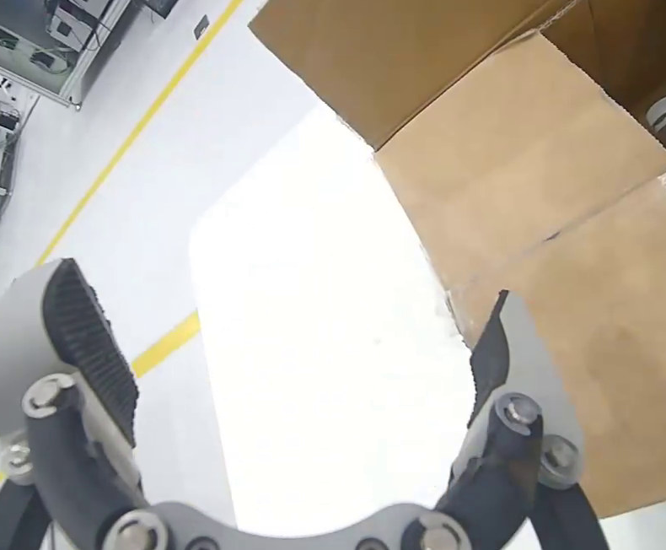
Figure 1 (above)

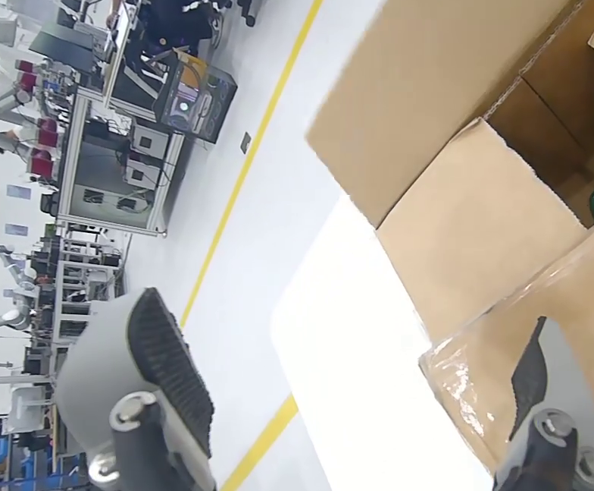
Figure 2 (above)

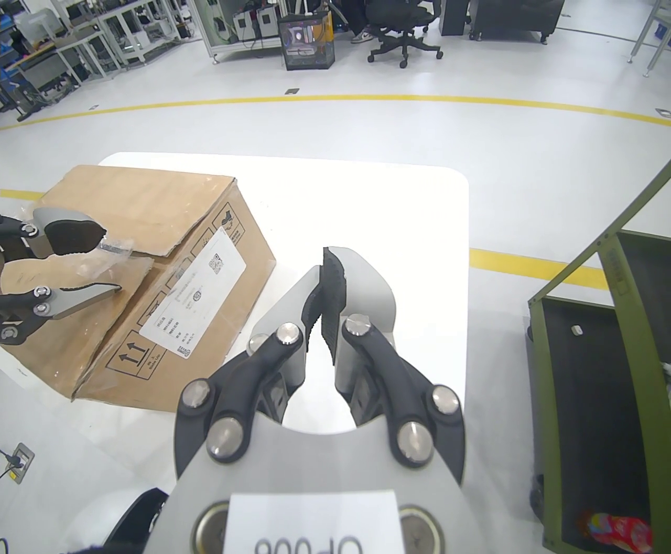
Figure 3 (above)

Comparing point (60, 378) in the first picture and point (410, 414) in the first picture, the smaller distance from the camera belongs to point (60, 378) in the first picture.
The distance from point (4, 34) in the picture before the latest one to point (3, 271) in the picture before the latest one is 314.2 cm.
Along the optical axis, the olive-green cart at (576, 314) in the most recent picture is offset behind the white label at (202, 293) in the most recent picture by 46.1 cm.
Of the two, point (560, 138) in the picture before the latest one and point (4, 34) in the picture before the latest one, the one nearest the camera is point (560, 138) in the picture before the latest one.
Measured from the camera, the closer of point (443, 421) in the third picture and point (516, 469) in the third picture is point (443, 421) in the third picture.
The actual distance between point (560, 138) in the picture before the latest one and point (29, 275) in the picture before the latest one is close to 593.8 cm.
